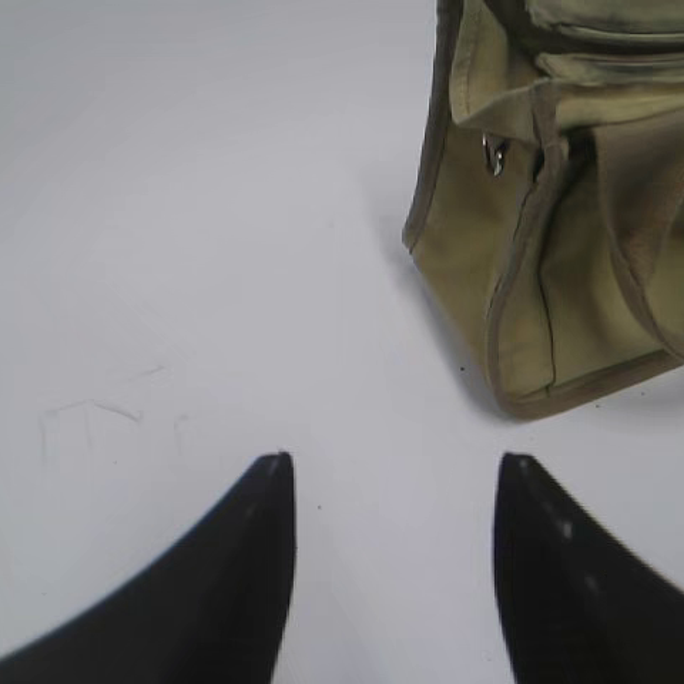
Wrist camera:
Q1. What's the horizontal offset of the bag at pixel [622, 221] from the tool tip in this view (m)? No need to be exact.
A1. Right 0.10 m.

